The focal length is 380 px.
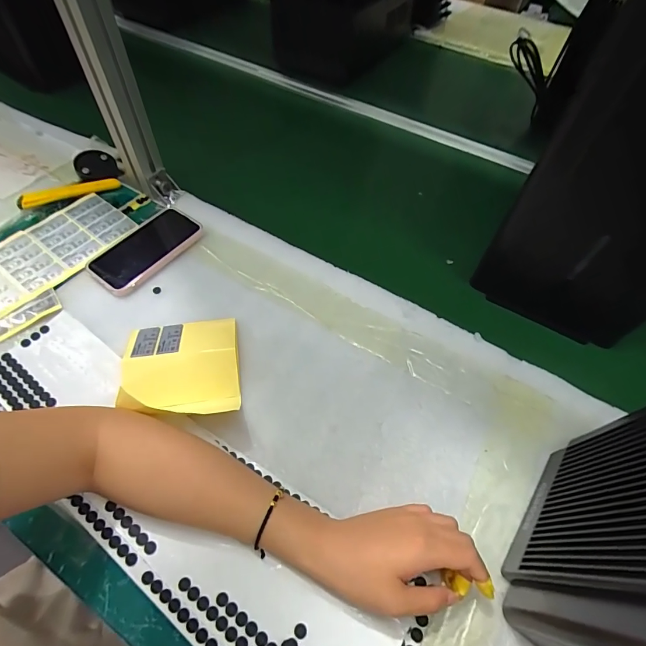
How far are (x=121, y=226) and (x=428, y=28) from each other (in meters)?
1.002

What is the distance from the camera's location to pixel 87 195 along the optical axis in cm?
57.8

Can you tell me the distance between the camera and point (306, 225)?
1271mm

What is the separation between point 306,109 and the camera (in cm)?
82.1

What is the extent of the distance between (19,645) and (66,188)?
55.6 centimetres

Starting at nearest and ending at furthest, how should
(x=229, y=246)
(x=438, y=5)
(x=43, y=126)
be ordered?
(x=229, y=246)
(x=43, y=126)
(x=438, y=5)

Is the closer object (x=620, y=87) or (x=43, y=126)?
(x=620, y=87)

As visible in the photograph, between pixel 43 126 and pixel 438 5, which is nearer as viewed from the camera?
pixel 43 126

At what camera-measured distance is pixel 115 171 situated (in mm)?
612

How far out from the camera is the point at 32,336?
437mm

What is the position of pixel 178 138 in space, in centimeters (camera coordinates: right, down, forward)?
(-46.6, -59.6, 121.4)

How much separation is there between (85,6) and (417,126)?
0.556 meters

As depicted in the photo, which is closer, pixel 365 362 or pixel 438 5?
pixel 365 362

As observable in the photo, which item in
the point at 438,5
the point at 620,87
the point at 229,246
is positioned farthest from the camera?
the point at 438,5

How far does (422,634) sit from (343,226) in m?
1.020

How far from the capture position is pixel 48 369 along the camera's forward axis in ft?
1.428

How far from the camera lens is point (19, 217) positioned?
55.4cm

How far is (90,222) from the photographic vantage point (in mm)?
548

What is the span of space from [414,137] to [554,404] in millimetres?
581

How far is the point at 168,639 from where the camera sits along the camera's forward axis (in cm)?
30.8

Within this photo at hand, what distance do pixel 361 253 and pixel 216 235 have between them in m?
0.714

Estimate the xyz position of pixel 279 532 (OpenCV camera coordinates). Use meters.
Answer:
(-0.035, 0.169, 0.303)

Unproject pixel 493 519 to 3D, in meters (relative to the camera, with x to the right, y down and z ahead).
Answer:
(0.163, 0.188, 0.360)
